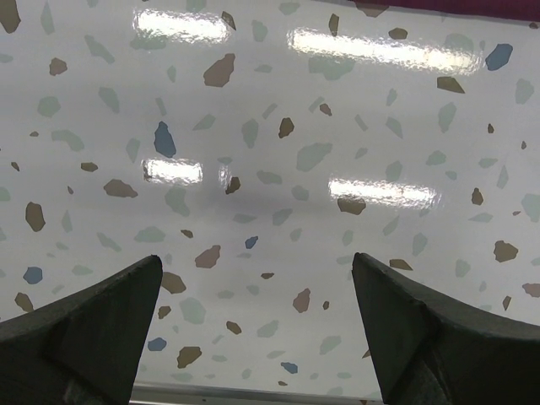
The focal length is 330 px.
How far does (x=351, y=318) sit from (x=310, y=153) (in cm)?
12.8

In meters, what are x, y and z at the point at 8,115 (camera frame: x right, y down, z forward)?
(-0.158, -0.053, 0.192)

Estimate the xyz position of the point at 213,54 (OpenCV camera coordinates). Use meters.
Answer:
(-0.035, -0.084, 0.182)

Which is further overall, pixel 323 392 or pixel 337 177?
pixel 323 392

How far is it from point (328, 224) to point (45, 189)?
184 mm

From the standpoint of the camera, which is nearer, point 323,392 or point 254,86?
point 254,86

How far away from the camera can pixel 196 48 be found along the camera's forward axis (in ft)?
0.595

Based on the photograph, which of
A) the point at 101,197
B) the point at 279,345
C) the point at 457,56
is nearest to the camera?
the point at 457,56

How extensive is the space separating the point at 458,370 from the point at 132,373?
0.105 metres

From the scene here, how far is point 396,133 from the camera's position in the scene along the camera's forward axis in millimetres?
198

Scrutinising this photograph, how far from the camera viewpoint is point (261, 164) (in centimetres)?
20.4

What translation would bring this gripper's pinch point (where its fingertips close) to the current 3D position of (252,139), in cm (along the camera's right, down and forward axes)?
(-0.6, -6.4, 5.0)

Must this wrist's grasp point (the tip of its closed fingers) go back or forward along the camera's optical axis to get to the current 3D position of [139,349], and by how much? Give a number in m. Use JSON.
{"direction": "back", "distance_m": 0.026}

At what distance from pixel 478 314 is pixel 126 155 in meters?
0.195

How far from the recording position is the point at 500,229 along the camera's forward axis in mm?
220

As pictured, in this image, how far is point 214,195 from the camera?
8.28 inches

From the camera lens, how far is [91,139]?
0.198 meters

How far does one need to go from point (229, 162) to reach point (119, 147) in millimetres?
68

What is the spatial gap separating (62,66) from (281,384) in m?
0.269

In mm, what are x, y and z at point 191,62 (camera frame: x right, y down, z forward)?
(-47, -80, 184)

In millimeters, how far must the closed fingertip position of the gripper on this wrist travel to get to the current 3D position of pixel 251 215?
70

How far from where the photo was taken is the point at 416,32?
0.179 meters

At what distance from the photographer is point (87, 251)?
0.731 ft

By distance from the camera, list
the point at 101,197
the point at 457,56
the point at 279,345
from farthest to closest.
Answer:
the point at 279,345, the point at 101,197, the point at 457,56

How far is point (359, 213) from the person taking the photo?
0.215 m

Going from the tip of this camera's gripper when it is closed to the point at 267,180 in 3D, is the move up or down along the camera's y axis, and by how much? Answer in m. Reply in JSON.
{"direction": "up", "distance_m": 0.040}

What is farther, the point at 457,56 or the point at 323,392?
the point at 323,392
